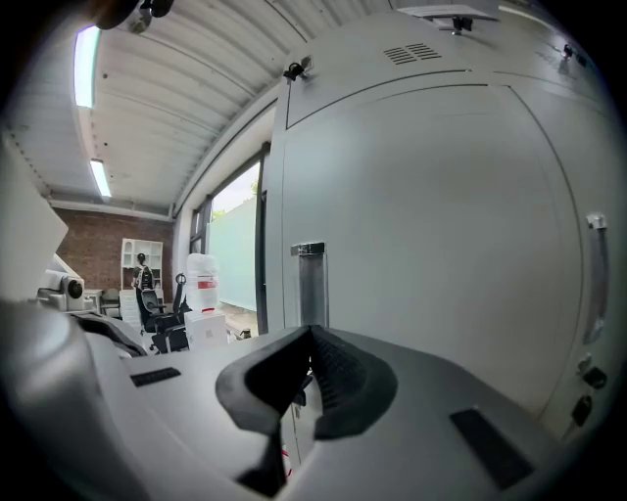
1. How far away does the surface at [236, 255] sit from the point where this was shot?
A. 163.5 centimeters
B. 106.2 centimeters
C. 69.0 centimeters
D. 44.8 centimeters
A
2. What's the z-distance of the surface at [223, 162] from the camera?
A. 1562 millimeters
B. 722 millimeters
A
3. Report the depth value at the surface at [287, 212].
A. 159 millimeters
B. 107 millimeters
A
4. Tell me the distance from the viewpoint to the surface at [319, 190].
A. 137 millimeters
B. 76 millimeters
A
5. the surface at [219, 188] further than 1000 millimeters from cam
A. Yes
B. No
A
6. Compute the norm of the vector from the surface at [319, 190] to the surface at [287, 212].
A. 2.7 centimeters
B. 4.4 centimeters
B
